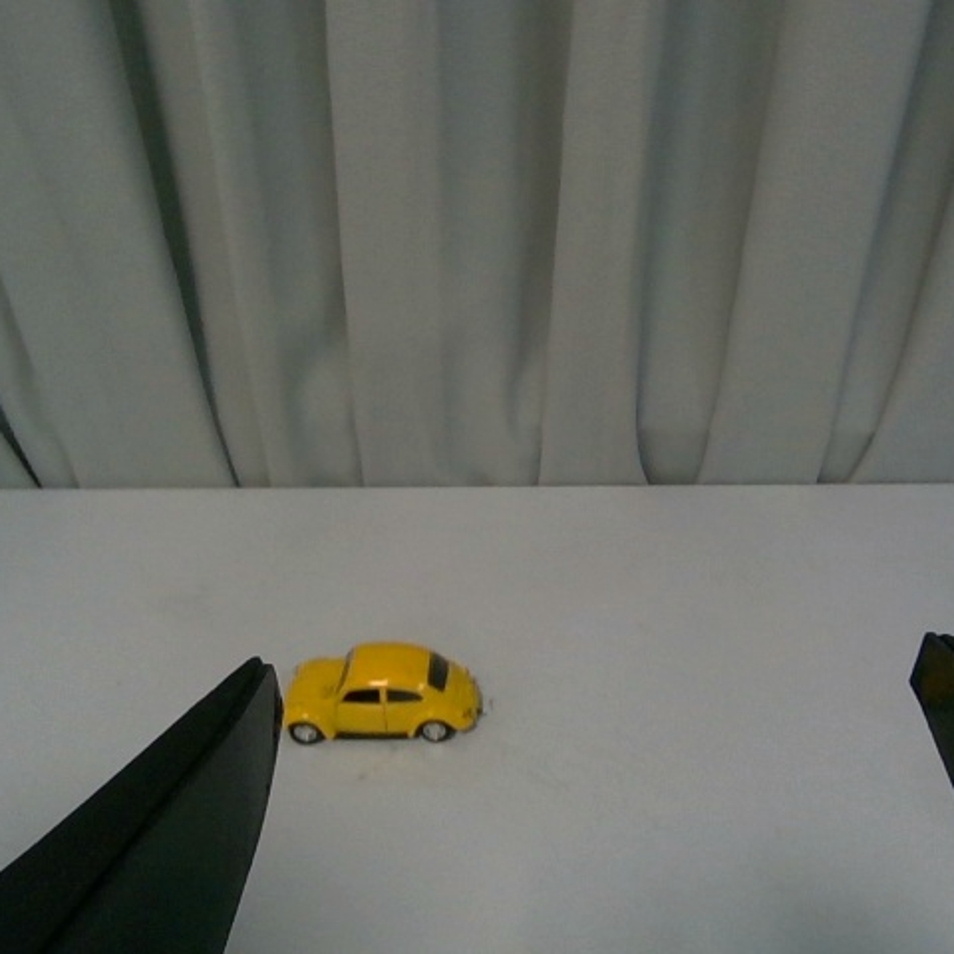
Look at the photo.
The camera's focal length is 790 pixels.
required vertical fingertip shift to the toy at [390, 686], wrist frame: 7.8 inches down
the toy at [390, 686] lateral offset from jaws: 2.4 inches left
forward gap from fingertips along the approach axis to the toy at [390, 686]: 7.9 inches
